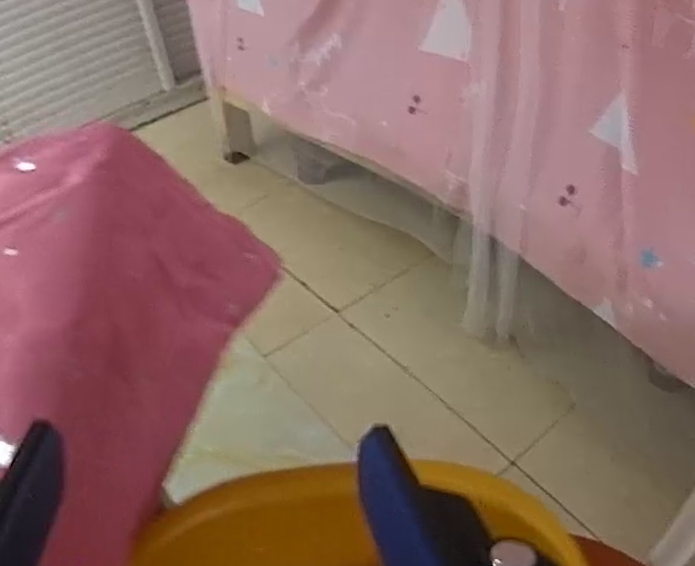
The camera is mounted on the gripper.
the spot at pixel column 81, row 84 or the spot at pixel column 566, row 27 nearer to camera The spot at pixel column 566, row 27, I think.
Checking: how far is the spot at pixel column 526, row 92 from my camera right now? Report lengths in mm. 905 mm or so.
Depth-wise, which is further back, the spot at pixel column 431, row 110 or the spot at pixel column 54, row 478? It would be the spot at pixel column 431, row 110.
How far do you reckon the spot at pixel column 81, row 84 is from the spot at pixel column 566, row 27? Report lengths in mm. 1719 mm
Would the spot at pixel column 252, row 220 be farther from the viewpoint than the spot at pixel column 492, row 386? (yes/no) yes
